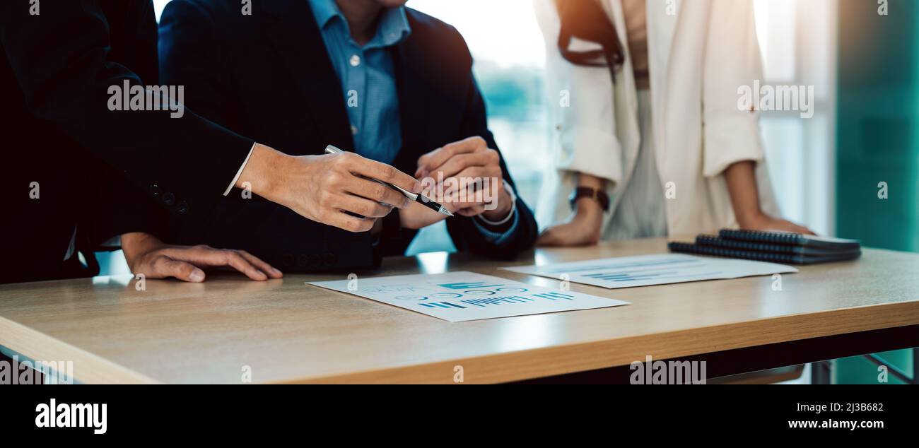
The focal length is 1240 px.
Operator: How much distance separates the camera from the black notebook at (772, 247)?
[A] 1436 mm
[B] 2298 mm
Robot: A
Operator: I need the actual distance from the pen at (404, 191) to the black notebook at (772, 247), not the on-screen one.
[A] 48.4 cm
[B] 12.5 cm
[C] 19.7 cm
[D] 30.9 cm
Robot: A
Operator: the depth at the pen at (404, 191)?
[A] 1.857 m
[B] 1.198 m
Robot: B
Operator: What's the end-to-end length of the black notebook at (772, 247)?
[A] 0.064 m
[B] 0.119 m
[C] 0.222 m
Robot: C
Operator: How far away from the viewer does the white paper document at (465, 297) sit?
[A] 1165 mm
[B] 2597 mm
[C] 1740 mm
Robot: A
